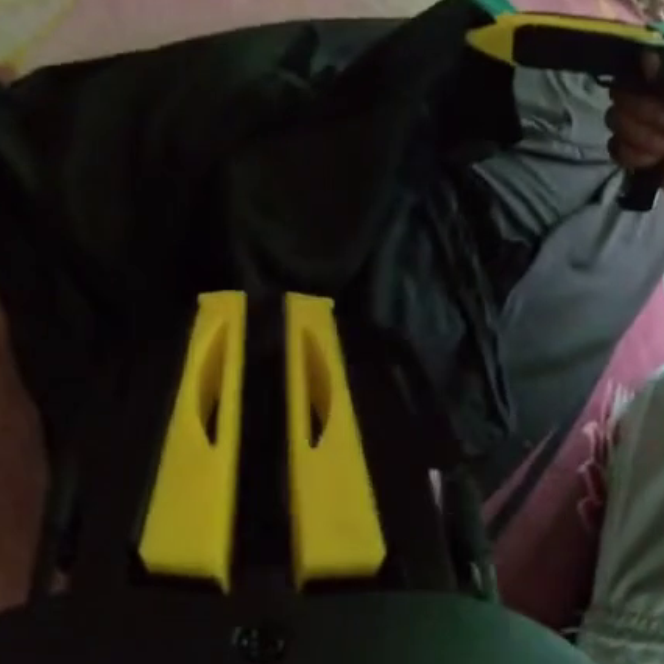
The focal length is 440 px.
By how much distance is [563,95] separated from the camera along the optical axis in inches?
13.72

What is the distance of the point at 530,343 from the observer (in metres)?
0.275

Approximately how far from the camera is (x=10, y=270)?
0.138 meters

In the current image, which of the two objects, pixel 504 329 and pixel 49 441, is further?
pixel 504 329

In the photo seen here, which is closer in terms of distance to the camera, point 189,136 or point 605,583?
point 189,136

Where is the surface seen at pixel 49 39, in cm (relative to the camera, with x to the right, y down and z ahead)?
(-13.4, -14.3, 15.4)

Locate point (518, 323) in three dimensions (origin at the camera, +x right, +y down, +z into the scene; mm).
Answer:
(119, -4, 269)

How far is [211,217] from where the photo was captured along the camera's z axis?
0.561 ft

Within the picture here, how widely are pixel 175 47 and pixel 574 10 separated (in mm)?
590

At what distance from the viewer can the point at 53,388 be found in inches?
5.63

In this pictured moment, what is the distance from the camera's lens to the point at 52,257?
139 millimetres

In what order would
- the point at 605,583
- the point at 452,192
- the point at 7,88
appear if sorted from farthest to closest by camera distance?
1. the point at 605,583
2. the point at 452,192
3. the point at 7,88

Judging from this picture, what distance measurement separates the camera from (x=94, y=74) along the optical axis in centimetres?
15.5

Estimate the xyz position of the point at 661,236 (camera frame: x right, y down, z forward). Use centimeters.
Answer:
(40.0, -10.5, 44.2)

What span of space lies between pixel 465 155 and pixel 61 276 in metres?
0.220

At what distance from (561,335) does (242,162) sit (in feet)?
0.814

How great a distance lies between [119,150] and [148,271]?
0.179ft

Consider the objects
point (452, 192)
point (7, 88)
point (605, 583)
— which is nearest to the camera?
point (7, 88)

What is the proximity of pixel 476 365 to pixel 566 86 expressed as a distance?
0.315 metres

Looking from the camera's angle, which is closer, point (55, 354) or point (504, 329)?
point (55, 354)

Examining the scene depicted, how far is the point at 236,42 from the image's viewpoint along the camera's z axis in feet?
0.625

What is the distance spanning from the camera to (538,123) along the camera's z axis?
1.033 ft

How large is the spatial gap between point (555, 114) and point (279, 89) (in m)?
0.271
